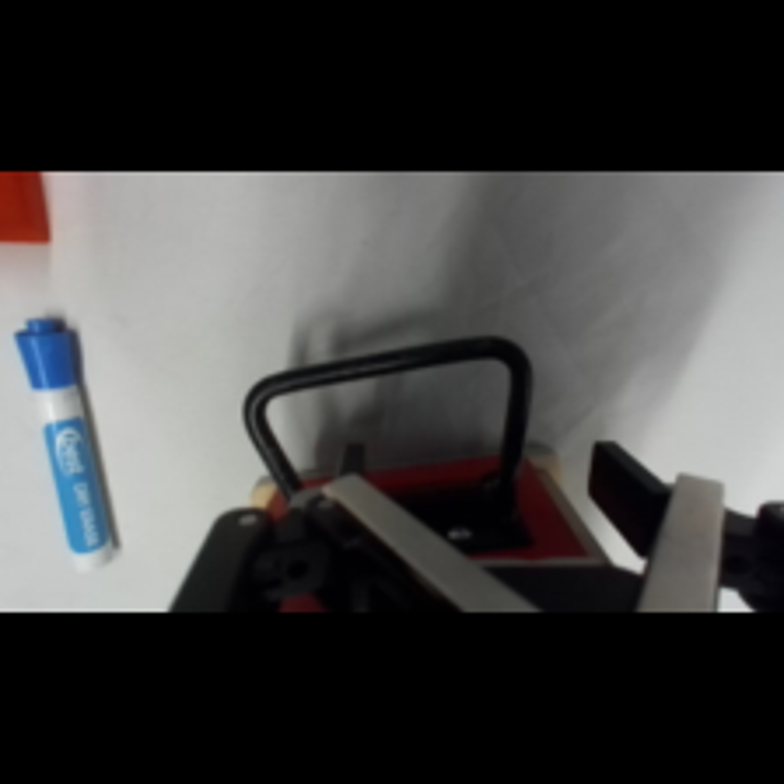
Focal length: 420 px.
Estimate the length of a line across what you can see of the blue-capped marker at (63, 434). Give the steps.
Physical size: about 12.4 cm
Edge pixels: (41, 319), (90, 570)
Size in the image = sqrt((90 - 41)^2 + (570 - 319)^2) = 256 px
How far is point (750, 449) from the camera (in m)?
0.211
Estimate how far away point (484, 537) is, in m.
0.145
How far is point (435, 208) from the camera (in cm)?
17.6
